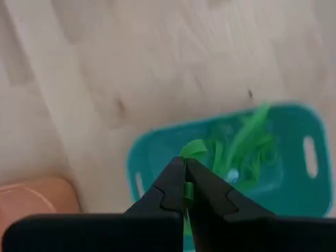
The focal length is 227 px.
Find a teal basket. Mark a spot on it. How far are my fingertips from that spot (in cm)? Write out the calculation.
Where the fingertips would meet: at (186, 166), depth ~ 10.9 cm
Teal basket: at (290, 189), depth ~ 21.2 cm
Forward = object depth - fingertip depth = 21.2 - 10.9 = 10.3 cm
Right of the fingertips ~ 10.8 cm
Down from the fingertips ~ 4.0 cm
Total distance = sqrt(forward**2 + right**2 + down**2) = sqrt(10.3**2 + 10.8**2 + 4.0**2) = 15.5 cm
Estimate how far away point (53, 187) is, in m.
0.210
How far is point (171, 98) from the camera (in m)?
0.230
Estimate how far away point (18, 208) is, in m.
0.243
